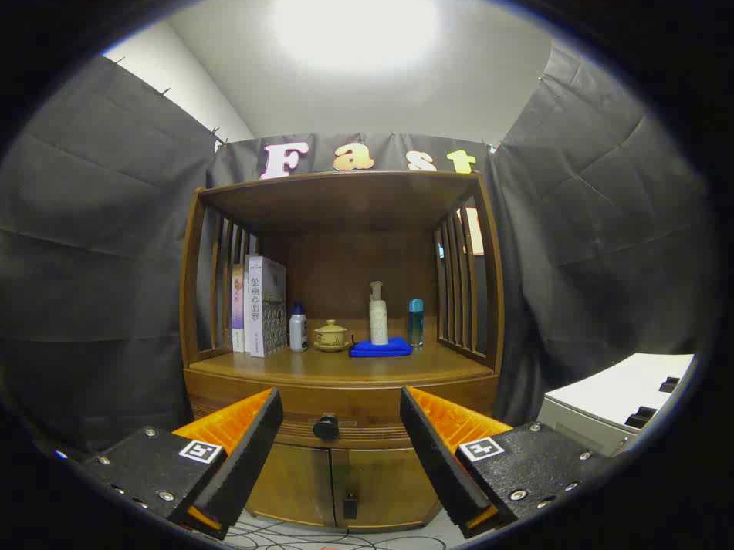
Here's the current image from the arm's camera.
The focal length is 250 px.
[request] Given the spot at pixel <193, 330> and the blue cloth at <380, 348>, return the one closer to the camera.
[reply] spot at pixel <193, 330>
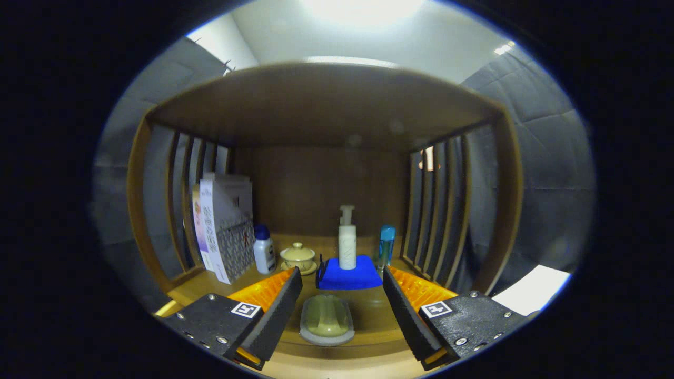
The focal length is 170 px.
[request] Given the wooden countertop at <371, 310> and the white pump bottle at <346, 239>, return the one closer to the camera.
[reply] wooden countertop
